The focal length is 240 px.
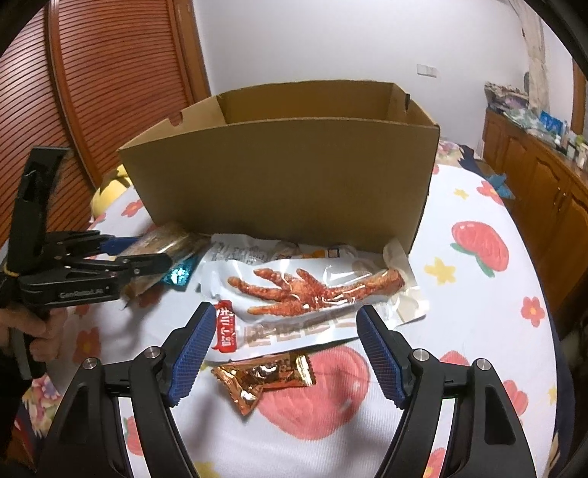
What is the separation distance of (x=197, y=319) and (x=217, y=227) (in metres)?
0.155

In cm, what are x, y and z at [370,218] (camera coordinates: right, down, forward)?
(6.0, -1.6, 18.0)

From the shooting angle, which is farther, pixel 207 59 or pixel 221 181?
pixel 207 59

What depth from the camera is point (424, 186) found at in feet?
0.473

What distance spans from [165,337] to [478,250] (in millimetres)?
305

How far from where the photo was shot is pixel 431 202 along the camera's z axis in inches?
9.72

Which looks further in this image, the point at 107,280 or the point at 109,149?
the point at 109,149

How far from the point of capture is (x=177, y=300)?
0.619ft

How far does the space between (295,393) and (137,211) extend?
0.349 meters

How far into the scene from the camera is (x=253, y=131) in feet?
0.482

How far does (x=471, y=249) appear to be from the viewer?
0.623 feet

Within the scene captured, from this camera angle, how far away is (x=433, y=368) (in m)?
0.062

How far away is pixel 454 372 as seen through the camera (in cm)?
6.2

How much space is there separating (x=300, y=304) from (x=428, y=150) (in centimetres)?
13.2

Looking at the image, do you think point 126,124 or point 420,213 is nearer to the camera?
point 420,213

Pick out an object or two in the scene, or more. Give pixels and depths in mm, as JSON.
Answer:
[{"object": "small gold wrapper", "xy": [266, 377], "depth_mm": 124}, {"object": "slatted wooden door", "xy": [121, 86], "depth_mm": 610}, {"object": "chicken-foot packet", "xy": [312, 293], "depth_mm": 160}]

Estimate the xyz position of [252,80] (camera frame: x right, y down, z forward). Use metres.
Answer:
(-0.362, -1.422, 1.746)

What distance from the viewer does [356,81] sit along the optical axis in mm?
281
